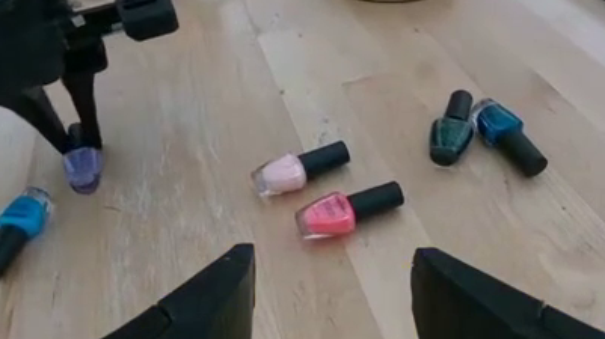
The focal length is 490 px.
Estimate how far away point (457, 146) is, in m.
0.302
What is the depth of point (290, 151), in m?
0.332
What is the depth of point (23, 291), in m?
0.275
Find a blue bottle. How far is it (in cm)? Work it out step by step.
Pixel: (497, 124)
Edges: (498, 150), (522, 122)
Apparent span = sqrt((522 - 498)^2 + (150 - 122)^2) = 37 px
True span ≈ 2.3 cm
Depth = focal length * true span / apparent span = 490 * 2.3 / 37 = 30.5 cm
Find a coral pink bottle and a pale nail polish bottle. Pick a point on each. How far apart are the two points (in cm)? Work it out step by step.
Coral pink bottle: at (329, 217), depth ≈ 27.2 cm
Pale nail polish bottle: at (282, 177), depth ≈ 29.8 cm
Difference in the image plane ≈ 3.5 cm
Depth difference = 29.8 - 27.2 = 2.6 cm
Straight-line distance = sqrt(difference in the image plane^2 + depth difference^2) = sqrt(3.5^2 + 2.6^2) = 4.4 cm
